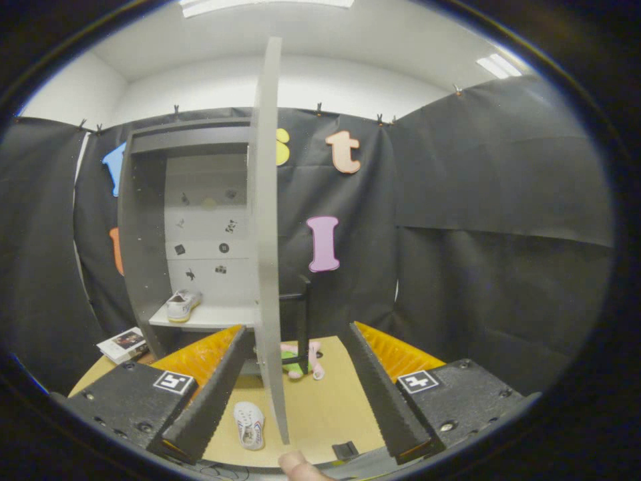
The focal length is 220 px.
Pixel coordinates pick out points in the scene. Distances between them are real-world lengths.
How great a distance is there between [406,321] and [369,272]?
1.350ft

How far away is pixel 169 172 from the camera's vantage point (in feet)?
2.146

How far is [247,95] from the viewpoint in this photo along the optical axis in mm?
986

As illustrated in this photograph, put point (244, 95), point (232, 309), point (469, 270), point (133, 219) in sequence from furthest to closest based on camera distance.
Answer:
1. point (244, 95)
2. point (469, 270)
3. point (232, 309)
4. point (133, 219)

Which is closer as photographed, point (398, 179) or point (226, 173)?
point (226, 173)

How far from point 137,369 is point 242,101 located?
1408mm

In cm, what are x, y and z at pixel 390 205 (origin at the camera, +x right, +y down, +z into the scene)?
(41.0, -23.2, 120.9)

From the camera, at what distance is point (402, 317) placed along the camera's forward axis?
1179 mm

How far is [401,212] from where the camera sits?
1.171 metres

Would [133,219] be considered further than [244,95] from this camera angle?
No

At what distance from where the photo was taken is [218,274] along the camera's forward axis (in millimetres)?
746

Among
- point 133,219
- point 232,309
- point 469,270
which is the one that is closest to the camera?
point 133,219

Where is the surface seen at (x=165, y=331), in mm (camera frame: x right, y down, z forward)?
(-526, 363, 555)

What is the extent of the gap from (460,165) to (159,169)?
1.200 meters

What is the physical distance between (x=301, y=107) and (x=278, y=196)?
2.138ft

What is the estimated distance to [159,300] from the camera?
56.0cm

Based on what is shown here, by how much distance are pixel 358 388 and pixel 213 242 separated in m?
0.817

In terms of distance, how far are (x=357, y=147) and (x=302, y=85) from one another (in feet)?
2.007

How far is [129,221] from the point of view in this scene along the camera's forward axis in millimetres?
418

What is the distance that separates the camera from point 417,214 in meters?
1.054

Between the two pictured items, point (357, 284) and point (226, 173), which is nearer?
point (226, 173)

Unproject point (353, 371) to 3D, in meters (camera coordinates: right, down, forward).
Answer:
(0.150, 0.590, 0.715)

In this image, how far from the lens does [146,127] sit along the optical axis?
0.757 meters
